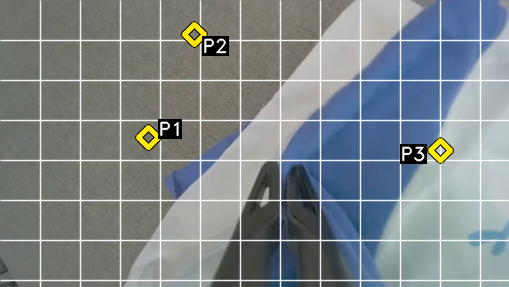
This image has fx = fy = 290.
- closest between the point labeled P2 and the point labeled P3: point labeled P3
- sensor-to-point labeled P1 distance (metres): 0.171
